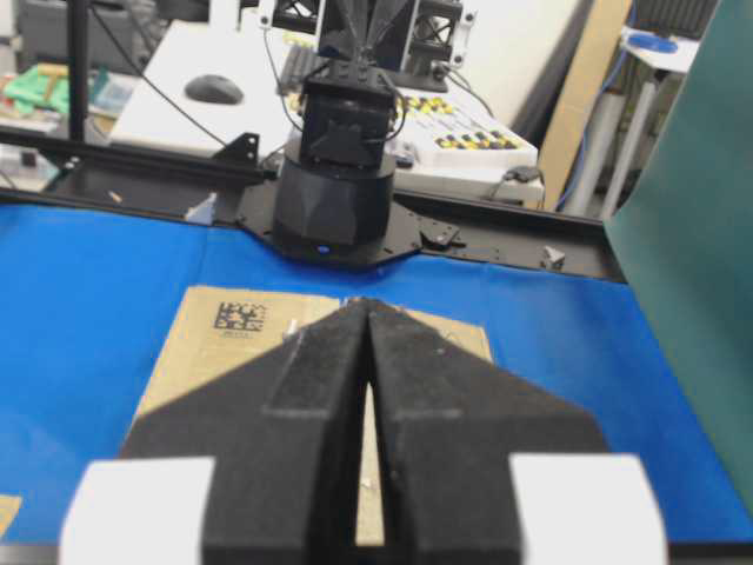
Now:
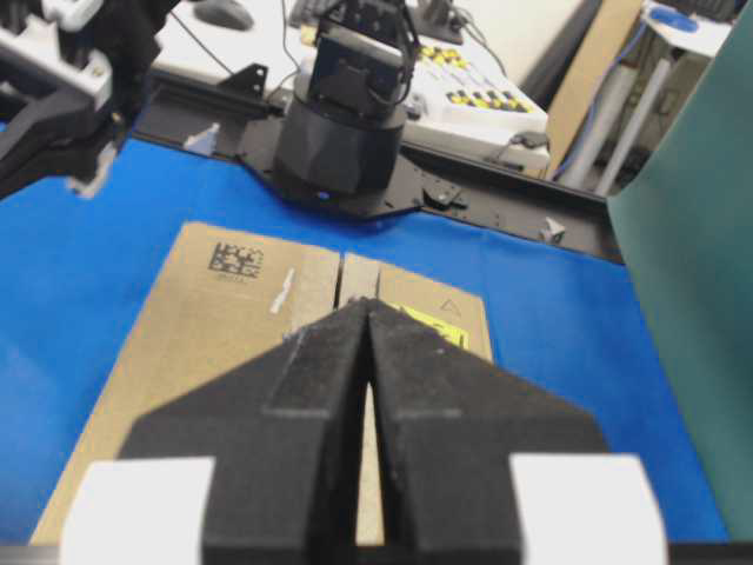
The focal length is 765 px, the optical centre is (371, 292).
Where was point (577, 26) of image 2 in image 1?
[559, 61]
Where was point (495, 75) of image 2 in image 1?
[483, 117]
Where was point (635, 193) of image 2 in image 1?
[630, 212]
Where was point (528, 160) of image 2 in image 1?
[524, 194]
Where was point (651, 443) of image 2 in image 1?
[666, 451]
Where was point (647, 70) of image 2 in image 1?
[634, 95]
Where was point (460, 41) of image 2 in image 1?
[445, 89]
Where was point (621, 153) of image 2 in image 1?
[620, 178]
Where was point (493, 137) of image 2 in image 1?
[486, 175]
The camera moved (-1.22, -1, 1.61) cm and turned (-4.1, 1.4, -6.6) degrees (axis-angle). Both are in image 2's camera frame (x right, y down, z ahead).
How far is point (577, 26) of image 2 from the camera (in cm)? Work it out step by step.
In image 1: (559, 61)
Lens distortion: small
With the camera's turn undone = (559, 61) rotated by (4.1, -1.4, 6.6) degrees = (572, 24)
Disparity in x = 572 - 577 = -5 px, too small to triangulate
Depth by eye ≈ 273.6 cm
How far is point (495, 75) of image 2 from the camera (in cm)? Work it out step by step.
In image 1: (483, 117)
Lens distortion: small
With the camera's turn undone = (483, 117) rotated by (4.1, -1.4, 6.6) degrees = (489, 73)
Disparity in x = 489 - 495 = -6 px, too small to triangulate
Depth by eye ≈ 138.0 cm
